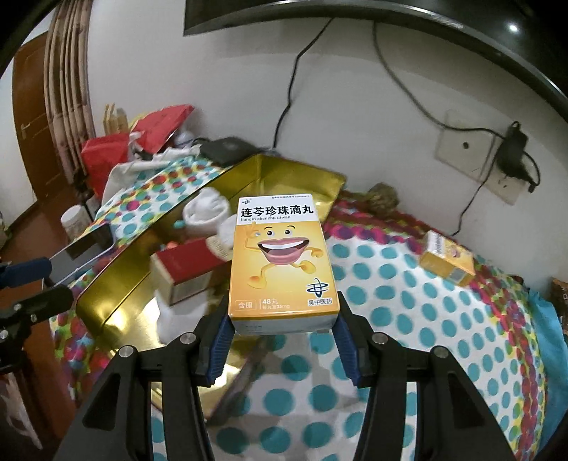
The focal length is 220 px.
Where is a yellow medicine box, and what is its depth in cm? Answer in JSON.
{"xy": [283, 285], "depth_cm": 10.2}
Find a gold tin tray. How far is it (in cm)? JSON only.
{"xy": [117, 307], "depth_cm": 17.0}
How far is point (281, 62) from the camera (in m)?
0.312
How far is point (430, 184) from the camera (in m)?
0.294
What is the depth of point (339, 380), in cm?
15.3
